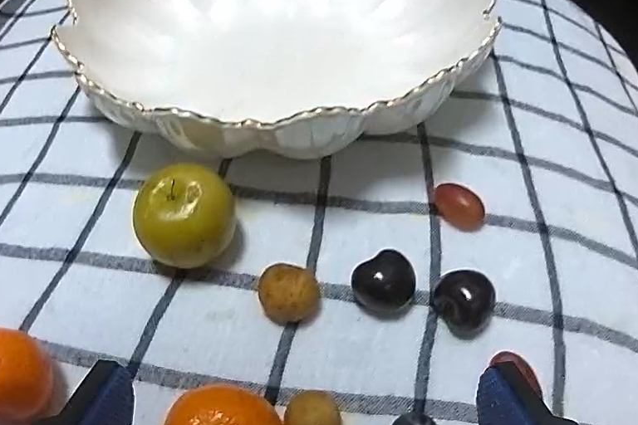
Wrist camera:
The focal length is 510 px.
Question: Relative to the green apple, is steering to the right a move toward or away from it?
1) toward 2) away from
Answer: 2

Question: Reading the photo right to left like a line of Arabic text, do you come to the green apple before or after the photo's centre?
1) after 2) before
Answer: 1

